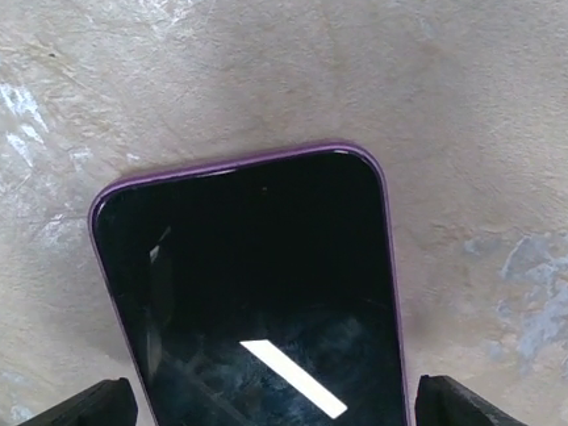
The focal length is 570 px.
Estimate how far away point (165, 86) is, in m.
0.130
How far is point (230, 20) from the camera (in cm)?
12.6
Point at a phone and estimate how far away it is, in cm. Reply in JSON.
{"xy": [242, 242], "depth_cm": 13.7}
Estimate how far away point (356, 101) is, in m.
0.135
